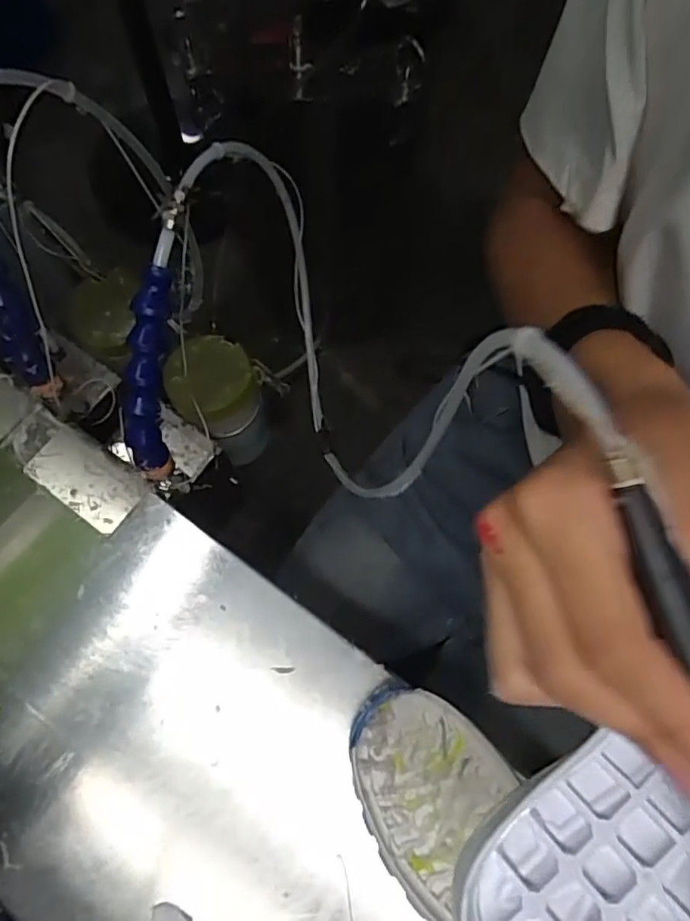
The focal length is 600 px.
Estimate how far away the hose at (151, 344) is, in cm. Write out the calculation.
Opposite edges: (164, 214), (163, 480)
True size ≈ 17.0 cm
Size in the image = sqrt((164 - 163)^2 + (480 - 214)^2) = 266 px
Depth = focal length * true size / size in the image = 600 * 17.0 / 266 = 38.3 cm
